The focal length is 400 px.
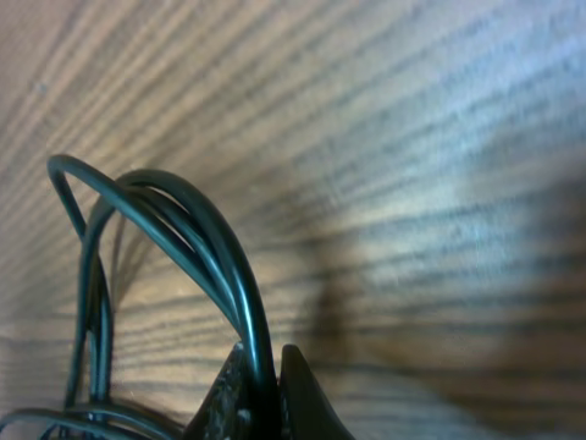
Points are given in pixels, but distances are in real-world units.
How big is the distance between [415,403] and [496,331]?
1.08 inches

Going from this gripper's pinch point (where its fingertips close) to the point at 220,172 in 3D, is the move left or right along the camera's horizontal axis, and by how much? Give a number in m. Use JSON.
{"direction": "left", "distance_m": 0.019}

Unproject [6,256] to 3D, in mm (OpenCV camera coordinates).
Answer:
(-158, 20, 211)

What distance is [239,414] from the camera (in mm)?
62

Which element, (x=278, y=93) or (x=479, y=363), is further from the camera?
(x=278, y=93)

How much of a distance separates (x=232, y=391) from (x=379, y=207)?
5.6 centimetres

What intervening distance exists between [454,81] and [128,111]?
0.115 metres

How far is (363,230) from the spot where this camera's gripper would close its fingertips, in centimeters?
3.9

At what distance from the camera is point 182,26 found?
13.0 centimetres

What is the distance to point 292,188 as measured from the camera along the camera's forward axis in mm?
112

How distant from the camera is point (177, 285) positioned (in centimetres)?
14.0

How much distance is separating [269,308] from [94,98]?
0.113m

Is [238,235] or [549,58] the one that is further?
[238,235]

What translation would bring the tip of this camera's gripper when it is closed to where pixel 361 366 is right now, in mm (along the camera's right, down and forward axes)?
(22, 4, 11)

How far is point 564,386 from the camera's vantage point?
0.270ft

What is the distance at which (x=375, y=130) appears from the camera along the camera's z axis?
0.324ft

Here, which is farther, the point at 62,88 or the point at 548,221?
the point at 62,88

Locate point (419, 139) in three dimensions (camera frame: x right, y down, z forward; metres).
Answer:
(0.029, -0.019, 0.093)

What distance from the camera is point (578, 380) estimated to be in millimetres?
81

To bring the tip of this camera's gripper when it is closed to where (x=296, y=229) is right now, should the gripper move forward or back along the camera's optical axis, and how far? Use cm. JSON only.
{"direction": "forward", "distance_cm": 1.8}

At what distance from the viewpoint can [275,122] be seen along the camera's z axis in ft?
0.373

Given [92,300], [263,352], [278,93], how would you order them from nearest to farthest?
[263,352], [278,93], [92,300]

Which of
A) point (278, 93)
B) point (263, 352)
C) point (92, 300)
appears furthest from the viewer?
point (92, 300)

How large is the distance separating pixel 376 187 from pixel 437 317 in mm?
34

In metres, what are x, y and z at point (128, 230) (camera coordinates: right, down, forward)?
(-0.065, 0.004, 0.153)

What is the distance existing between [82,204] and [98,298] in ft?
0.136

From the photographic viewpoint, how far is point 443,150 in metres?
0.091
